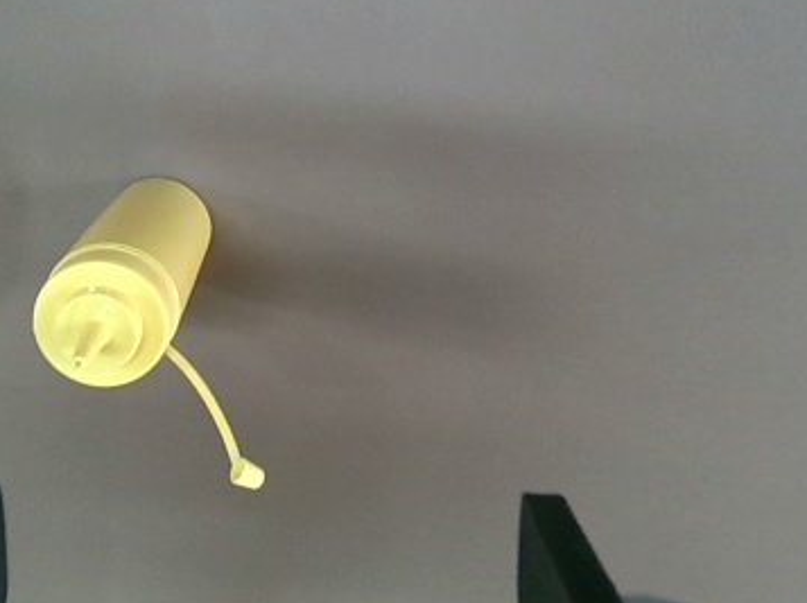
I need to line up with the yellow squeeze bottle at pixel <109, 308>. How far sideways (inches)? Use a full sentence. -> The left/right gap between the gripper fingers and the yellow squeeze bottle at pixel <109, 308> measures 3 in left.
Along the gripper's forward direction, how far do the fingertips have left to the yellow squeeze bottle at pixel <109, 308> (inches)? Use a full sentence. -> Only counting the approach direction, the yellow squeeze bottle at pixel <109, 308> is forward of the fingertip plane by 9 in.
